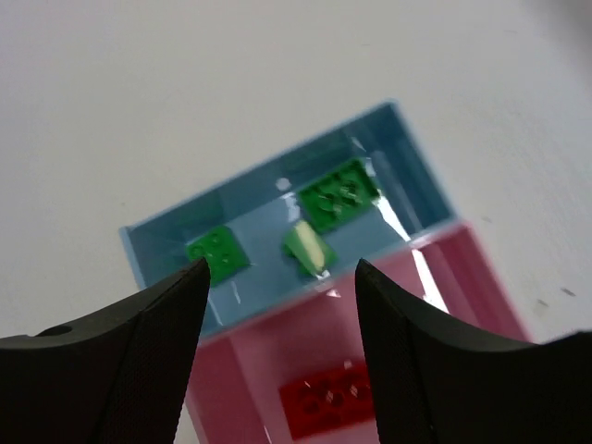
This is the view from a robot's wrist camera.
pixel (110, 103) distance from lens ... 298 millimeters
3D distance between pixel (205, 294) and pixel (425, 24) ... 256 millimeters
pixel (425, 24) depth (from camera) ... 270 millimeters
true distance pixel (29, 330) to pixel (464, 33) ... 399 millimeters
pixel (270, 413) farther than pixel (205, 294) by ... 94 millimeters
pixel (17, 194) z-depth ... 297 millimeters
